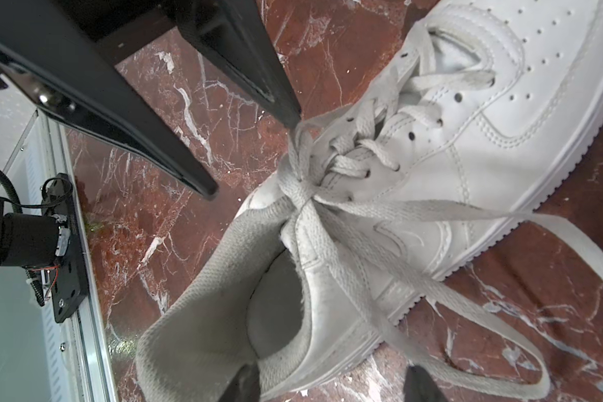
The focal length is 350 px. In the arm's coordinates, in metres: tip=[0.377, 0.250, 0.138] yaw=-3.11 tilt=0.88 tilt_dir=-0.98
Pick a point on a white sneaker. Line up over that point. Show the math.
White sneaker: at (426, 167)
Where the gripper would land: (443, 325)
Offset right in the image ≈ 0.016 m (measured in the arm's xy plane; from this camera angle, the point appears left of the landing spot)
Offset up in the image ≈ 0.069 m
Image right, in the arm's axes = (cos(yaw), sin(yaw)) = (cos(-3.11), sin(-3.11)) = (-1.000, -0.032)
Image up, in the arm's axes = (-sin(yaw), cos(yaw)) = (0.032, -1.000)
Move = offset right × image right + offset up × image up = 0.016 × (-1.000, -0.032) + 0.069 × (0.032, -1.000) = (-0.014, -0.070) m
New position = tip + move = (0.377, 0.250) + (-0.014, -0.070) = (0.363, 0.180) m
Length of the move = √((-0.014)² + (-0.070)²) = 0.071 m
Already lined up (within 0.02 m)? 0.071 ≥ 0.02, so no
